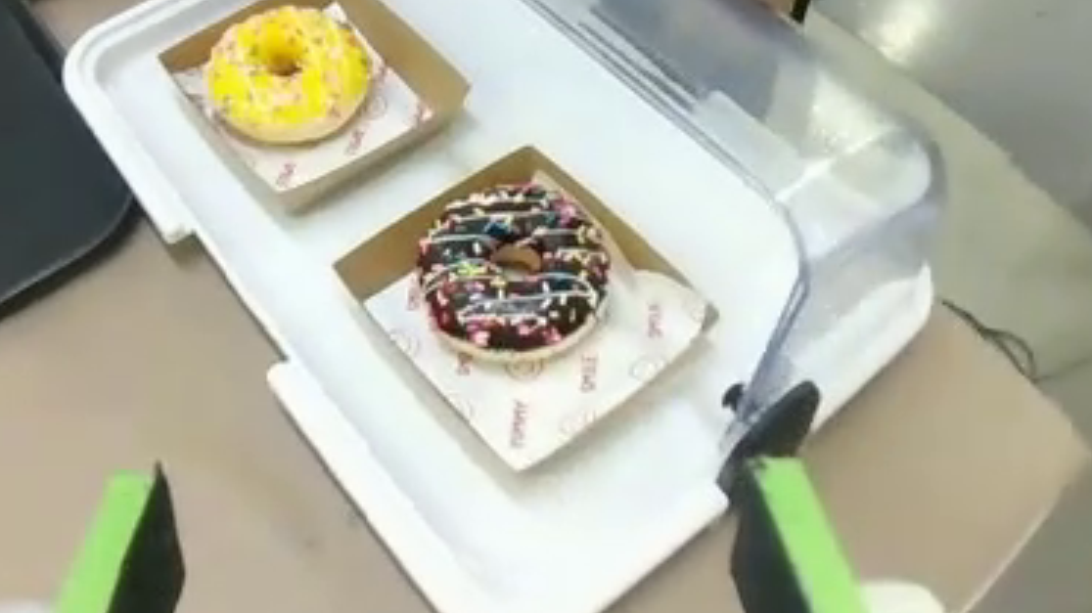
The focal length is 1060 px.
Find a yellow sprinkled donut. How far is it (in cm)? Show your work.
Position in the image: (286, 74)
Edges: (206, 74), (371, 74)
Span in pixels = 371 - 206 = 165 px
Physical span ≈ 9.5 cm
Distance = focal length * physical span / span in pixels = 1060 * 9.5 / 165 = 61.0 cm
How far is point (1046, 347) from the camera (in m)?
1.47
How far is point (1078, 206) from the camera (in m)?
1.67
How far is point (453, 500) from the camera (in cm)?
45.6
